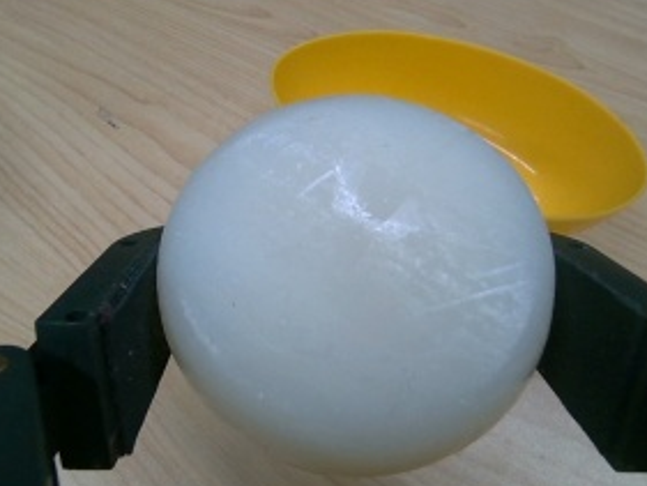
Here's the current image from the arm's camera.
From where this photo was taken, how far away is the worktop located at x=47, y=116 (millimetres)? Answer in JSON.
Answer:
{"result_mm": 245}
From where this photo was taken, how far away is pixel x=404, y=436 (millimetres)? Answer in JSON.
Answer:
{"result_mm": 69}
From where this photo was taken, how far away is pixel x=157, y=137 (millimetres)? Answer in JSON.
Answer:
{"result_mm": 238}
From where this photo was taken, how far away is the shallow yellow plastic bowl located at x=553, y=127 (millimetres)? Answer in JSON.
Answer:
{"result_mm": 182}
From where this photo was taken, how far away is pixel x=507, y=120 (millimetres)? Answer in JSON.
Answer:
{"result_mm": 194}
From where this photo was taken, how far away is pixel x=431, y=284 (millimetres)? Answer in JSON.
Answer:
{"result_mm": 72}
